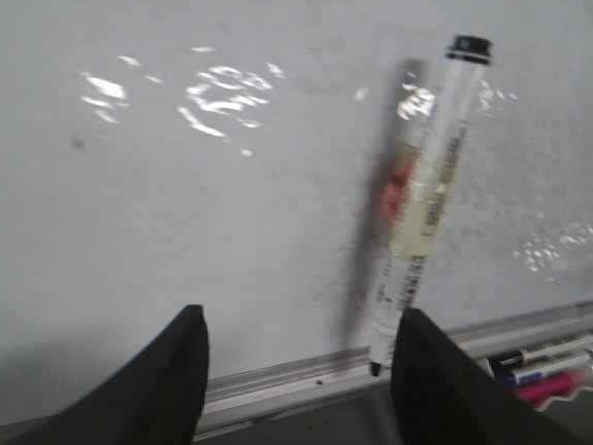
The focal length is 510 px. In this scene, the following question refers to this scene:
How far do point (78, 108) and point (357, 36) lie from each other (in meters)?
0.095

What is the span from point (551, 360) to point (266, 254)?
1.334 feet

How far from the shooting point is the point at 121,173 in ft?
0.520

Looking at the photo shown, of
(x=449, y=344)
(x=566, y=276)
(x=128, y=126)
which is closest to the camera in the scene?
(x=449, y=344)

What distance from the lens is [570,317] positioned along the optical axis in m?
0.293

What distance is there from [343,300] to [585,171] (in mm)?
148

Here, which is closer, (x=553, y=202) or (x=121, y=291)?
(x=121, y=291)

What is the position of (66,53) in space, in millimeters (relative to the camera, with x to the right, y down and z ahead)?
(-64, -47, 141)

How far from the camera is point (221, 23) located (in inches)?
6.13

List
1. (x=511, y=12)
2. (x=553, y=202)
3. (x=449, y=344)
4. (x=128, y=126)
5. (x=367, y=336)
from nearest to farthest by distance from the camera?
(x=449, y=344)
(x=128, y=126)
(x=511, y=12)
(x=367, y=336)
(x=553, y=202)

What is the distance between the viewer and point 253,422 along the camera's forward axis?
218 millimetres

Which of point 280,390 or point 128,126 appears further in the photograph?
point 280,390

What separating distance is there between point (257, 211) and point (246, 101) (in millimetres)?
40

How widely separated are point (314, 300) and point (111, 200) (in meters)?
0.091

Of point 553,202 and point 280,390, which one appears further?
point 553,202

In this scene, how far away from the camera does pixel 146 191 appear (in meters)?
0.164

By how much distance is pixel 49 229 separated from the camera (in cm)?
15.6

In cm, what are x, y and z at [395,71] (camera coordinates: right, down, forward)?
(3.7, -5.7, 18.9)

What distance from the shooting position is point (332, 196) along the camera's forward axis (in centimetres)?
19.6

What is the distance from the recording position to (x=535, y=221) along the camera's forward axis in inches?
10.05

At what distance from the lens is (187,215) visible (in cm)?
17.3

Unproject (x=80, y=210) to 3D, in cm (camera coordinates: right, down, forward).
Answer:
(-6.6, -0.4, 15.7)
